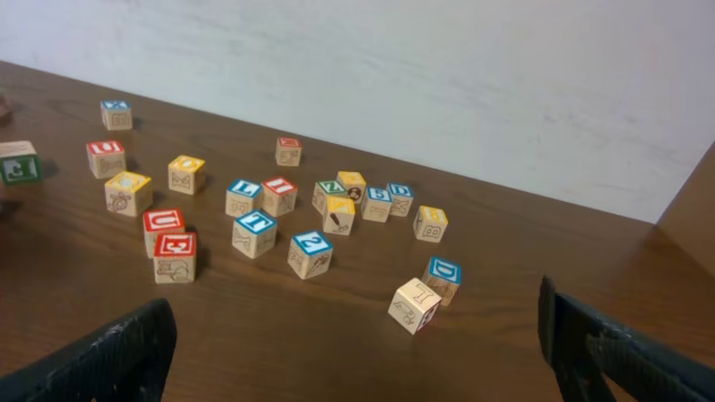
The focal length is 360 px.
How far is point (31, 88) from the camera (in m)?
0.538
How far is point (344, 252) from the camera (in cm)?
38.2
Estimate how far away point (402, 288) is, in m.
0.314
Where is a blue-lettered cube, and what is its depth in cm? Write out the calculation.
Position in the image: (254, 225)
Edge pixels: (254, 210), (254, 257)
Span in pixels = 257 - 210 = 47 px
Actual span: about 4.5 cm
Distance = focal length * actual span / span in pixels = 360 * 4.5 / 47 = 34.5 cm
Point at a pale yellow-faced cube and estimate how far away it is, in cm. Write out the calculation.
Position in the image: (187, 173)
Edge pixels: (186, 155), (186, 193)
Span in pixels = 193 - 155 = 38 px
Actual span: about 4.3 cm
Distance = focal length * actual span / span in pixels = 360 * 4.3 / 38 = 40.7 cm
